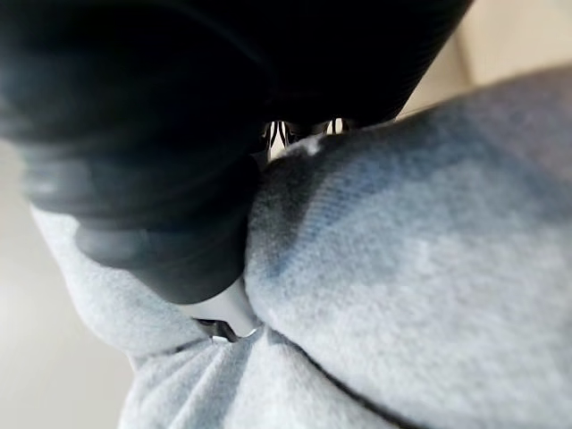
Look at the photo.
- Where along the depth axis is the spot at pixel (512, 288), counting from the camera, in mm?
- 46 mm.
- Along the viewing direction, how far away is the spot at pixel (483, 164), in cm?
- 5 cm.
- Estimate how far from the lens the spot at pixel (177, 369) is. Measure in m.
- 0.10 m.
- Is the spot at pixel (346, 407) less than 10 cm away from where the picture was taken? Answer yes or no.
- Yes.
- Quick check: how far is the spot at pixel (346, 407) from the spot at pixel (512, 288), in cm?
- 4 cm.
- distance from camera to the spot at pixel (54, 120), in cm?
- 3 cm.
